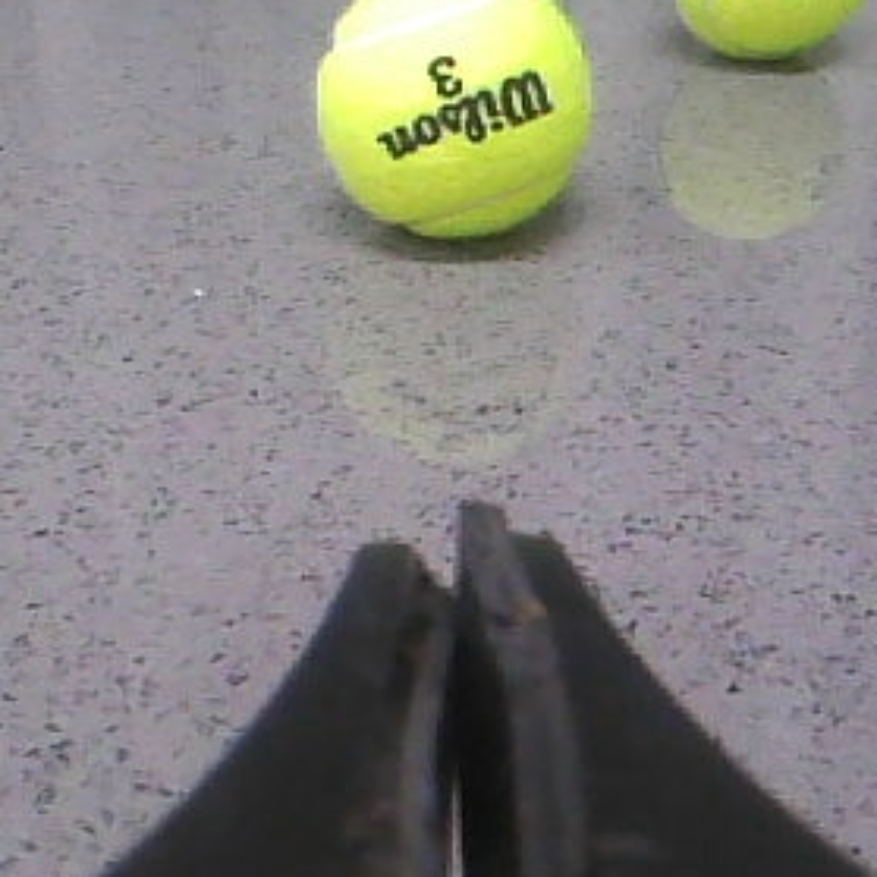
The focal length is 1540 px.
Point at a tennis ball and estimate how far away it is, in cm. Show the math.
Position in the image: (457, 77)
Edge pixels: (319, 99), (589, 99)
Apparent size = 589 - 319 = 270 px
True size ≈ 6.5 cm
Depth = focal length · true size / apparent size = 1540 · 6.5 / 270 = 37.1 cm
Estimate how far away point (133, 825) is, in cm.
21.0
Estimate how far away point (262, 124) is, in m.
0.476
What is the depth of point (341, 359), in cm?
33.2
